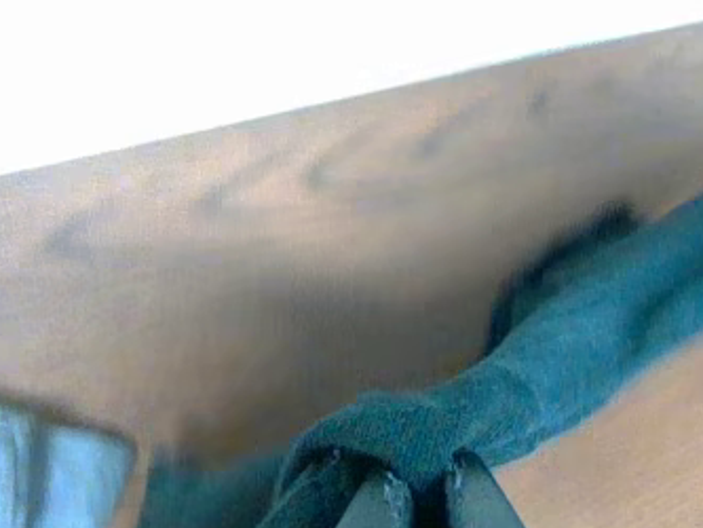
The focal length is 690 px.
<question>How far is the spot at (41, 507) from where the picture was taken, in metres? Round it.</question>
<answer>0.40 metres</answer>
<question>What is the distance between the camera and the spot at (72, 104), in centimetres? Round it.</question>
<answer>58 centimetres</answer>
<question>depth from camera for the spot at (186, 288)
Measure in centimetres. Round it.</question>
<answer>53 centimetres</answer>
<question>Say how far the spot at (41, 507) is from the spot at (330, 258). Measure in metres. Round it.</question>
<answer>0.26 metres</answer>
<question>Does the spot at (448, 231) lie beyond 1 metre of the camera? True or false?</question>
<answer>false</answer>
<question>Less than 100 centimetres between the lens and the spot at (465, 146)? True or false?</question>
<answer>true</answer>
